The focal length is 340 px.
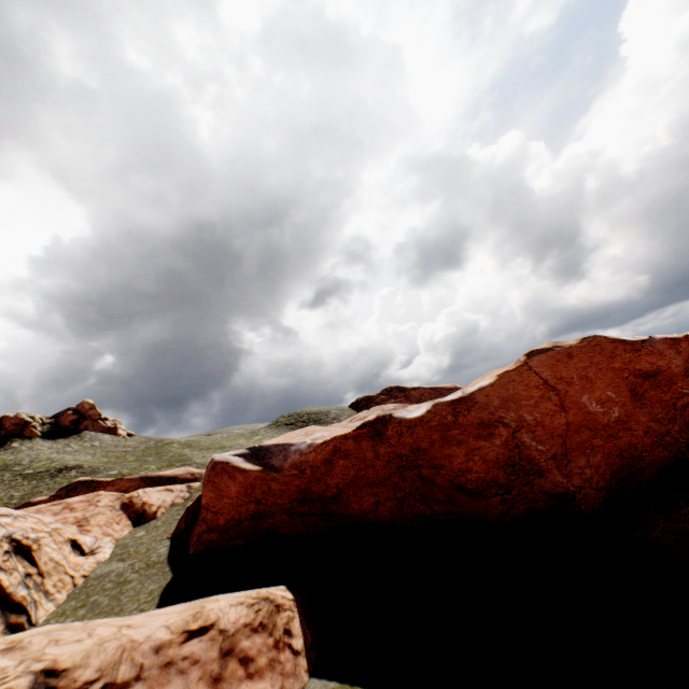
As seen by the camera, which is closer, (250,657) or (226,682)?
(226,682)

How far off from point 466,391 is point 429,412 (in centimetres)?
218

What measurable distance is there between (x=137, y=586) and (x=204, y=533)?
3966 mm

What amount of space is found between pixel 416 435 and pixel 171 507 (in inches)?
961

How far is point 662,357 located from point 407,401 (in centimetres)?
4674

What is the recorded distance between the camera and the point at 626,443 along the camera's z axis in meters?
18.0

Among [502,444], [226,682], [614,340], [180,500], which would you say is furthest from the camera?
[180,500]

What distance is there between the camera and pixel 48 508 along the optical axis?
86.9 ft

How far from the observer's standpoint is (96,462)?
49.6m

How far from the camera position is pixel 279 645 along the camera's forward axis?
37.7 ft

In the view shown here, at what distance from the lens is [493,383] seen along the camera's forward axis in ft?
57.2

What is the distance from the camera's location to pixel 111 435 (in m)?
64.6

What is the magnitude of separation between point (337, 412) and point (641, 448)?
166 ft

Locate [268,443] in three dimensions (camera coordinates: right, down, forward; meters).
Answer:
(-4.81, 6.24, 21.83)

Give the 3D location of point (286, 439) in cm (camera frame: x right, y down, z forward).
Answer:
(-366, 605, 2188)

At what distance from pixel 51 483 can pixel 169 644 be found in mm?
43403

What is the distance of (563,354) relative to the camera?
18547 millimetres

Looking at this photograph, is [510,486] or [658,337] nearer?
[510,486]

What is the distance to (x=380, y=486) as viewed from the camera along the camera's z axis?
1955 centimetres

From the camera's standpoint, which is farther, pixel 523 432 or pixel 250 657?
pixel 523 432

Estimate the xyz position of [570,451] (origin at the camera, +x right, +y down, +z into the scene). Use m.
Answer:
(11.40, 5.41, 17.41)

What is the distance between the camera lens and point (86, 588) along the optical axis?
19.0 meters

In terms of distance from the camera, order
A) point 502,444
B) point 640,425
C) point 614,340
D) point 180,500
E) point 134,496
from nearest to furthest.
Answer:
point 502,444
point 640,425
point 614,340
point 134,496
point 180,500
